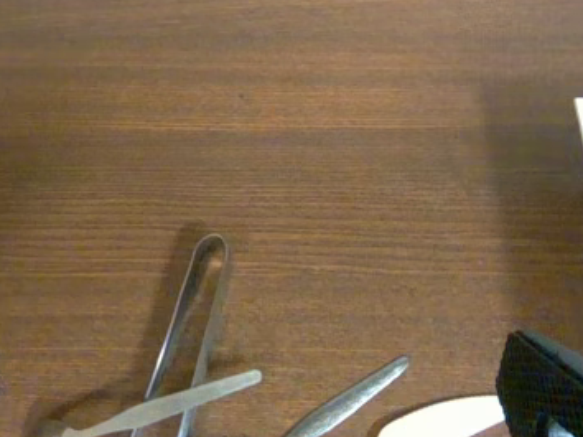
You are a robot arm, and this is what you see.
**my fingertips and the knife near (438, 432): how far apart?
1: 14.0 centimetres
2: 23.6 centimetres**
2

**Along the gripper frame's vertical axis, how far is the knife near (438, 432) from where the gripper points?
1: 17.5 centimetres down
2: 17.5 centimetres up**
1

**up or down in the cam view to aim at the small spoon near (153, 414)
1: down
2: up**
1

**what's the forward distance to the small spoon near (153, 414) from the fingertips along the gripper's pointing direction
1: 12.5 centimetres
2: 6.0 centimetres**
1

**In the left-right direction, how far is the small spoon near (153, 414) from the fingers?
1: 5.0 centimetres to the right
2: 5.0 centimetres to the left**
2

